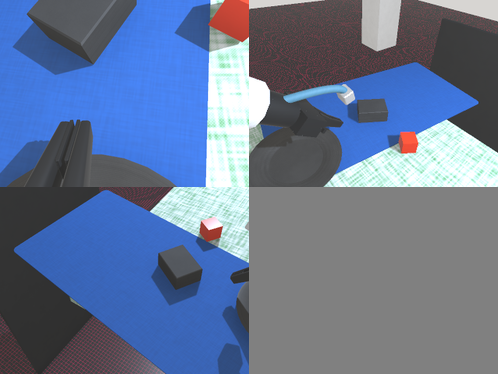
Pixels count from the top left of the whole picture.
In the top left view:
Q: between point x=156, y=64 and the block at x=85, y=10 which is further from camera
A: point x=156, y=64
Q: How far is point x=242, y=29 from where the picture was taken, in cm?
A: 12.6
Q: Along the viewing direction, how far away is point x=149, y=64, in cm?
A: 13.7
Q: Camera distance of point x=232, y=119, in cm?
A: 12.5
Q: Point x=115, y=139 nearer to the lens than point x=9, y=40?
A: yes
Q: depth from camera for point x=157, y=138
Measure in cm.
A: 12.3
Q: How far are the block at x=85, y=10 and point x=242, y=29 from each other, in cm?
A: 12.6
